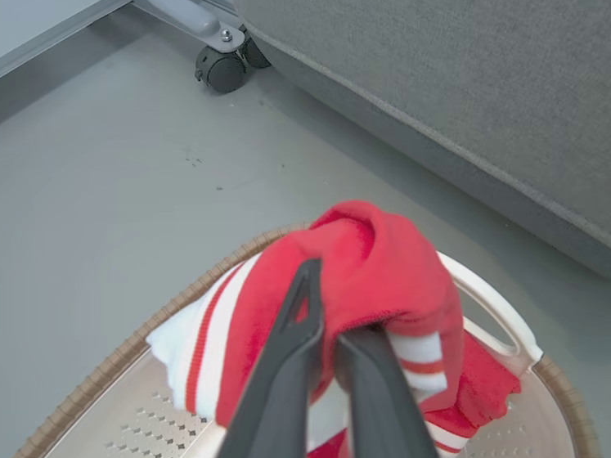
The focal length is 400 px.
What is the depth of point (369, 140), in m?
0.484
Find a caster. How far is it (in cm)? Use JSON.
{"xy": [220, 65], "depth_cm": 50.7}
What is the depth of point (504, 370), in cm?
23.2
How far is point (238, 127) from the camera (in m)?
0.506
